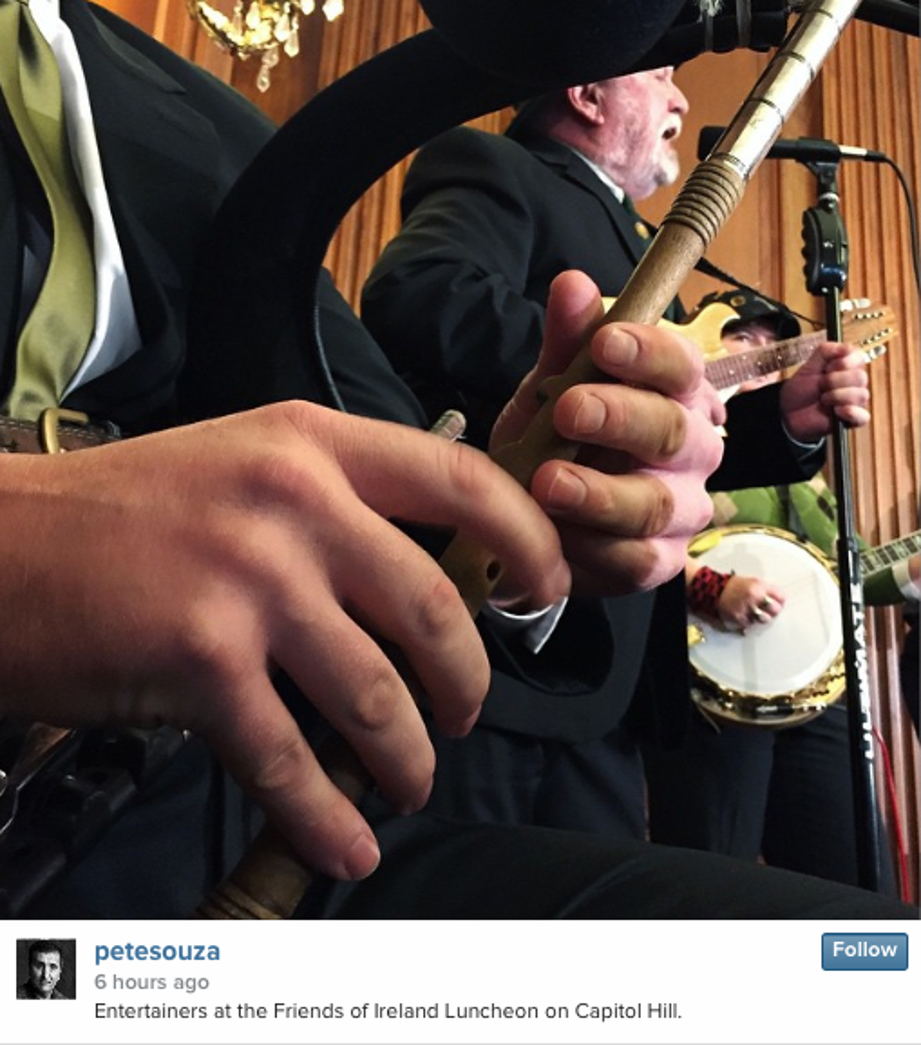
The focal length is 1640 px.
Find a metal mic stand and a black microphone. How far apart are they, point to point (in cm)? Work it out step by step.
Metal mic stand: pixel (847, 547), depth ≈ 203.8 cm
Black microphone: pixel (797, 149), depth ≈ 214.1 cm
Difference in the image plane ≈ 52.0 cm
Depth difference = 214.1 − 203.8 = 10.3 cm
Total distance = √(difference in the image plane² + depth difference²) = √(52.0² + 10.3²) = 53.0 cm
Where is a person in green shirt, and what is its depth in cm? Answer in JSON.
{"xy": [764, 763], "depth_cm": 250.8}
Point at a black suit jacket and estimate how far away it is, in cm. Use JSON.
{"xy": [493, 343], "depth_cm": 197.9}
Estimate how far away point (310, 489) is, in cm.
105.1
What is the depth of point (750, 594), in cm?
255.4
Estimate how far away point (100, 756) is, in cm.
118.4
